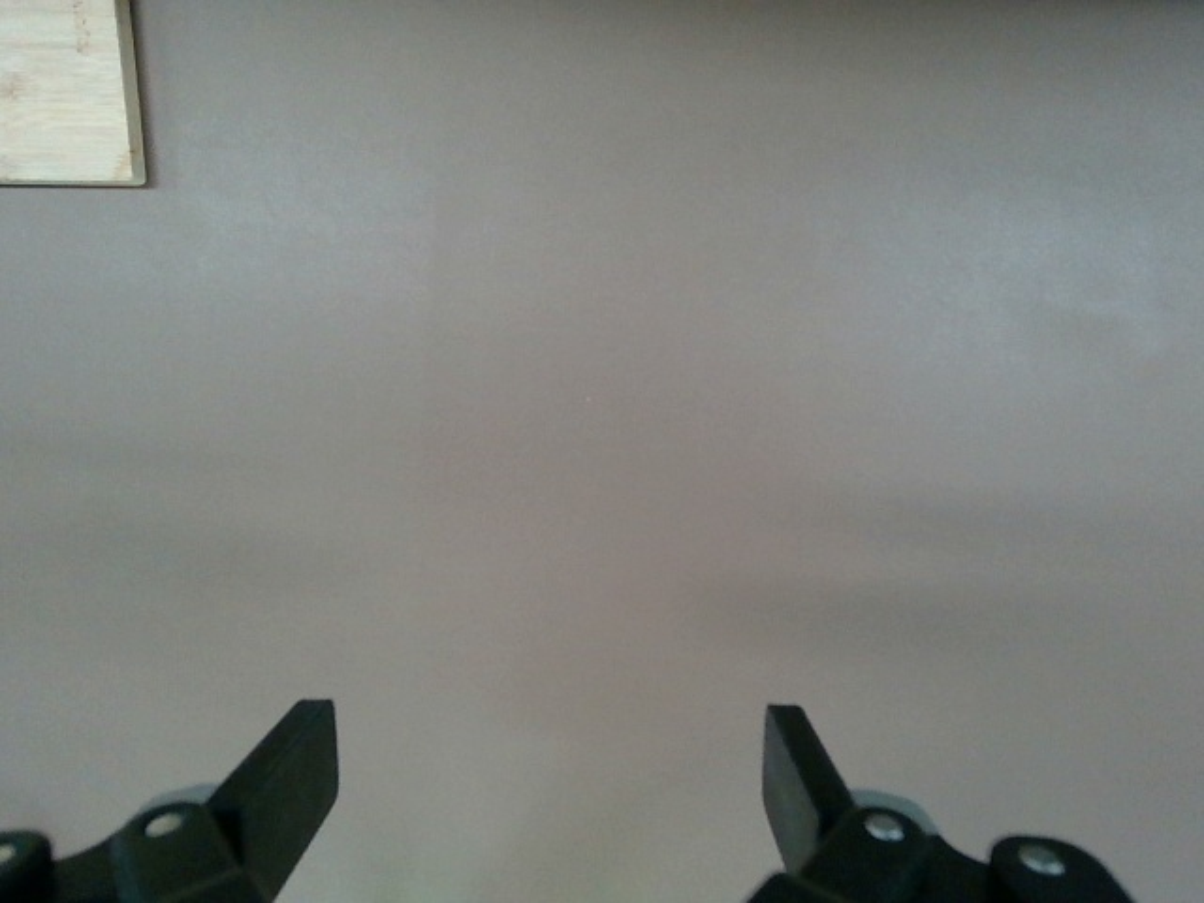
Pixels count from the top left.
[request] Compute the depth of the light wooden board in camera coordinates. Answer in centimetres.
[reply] It's about 52.6 centimeters away.
